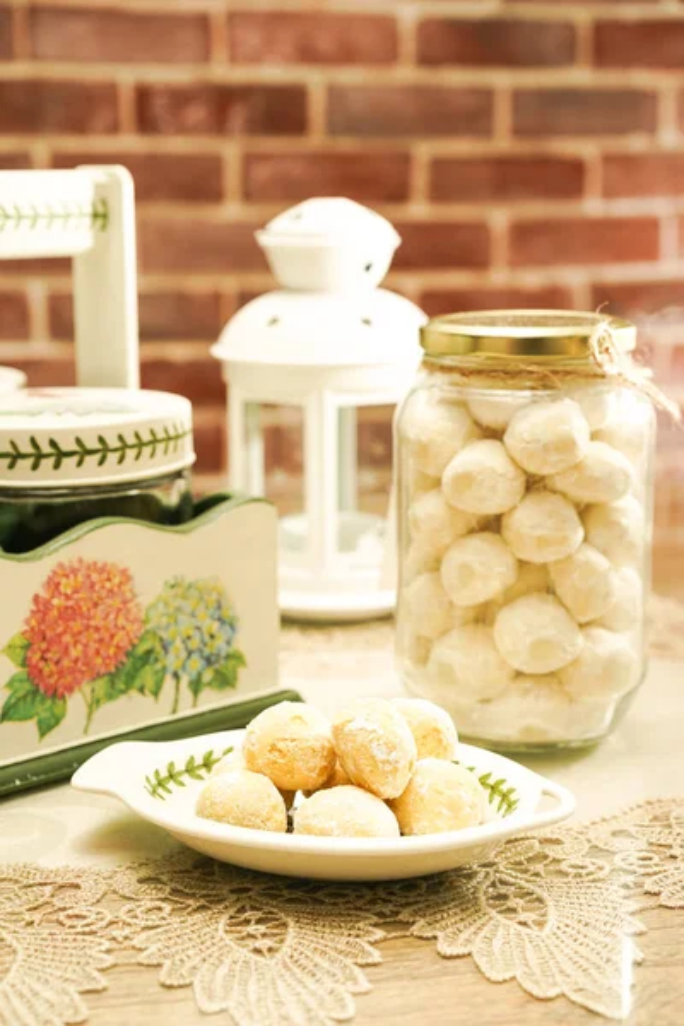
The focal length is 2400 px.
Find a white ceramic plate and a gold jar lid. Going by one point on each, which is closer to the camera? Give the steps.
White ceramic plate: at (312, 854), depth ≈ 86.5 cm
Gold jar lid: at (522, 334), depth ≈ 98.5 cm
Compare the depths: 86.5 < 98.5
Closer to the camera: white ceramic plate
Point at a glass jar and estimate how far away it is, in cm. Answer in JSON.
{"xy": [524, 527], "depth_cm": 98.7}
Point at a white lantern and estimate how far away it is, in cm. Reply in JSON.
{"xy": [329, 387], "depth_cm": 121.8}
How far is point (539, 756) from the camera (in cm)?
103.5
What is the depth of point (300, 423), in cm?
125.5
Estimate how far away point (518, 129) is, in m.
1.545
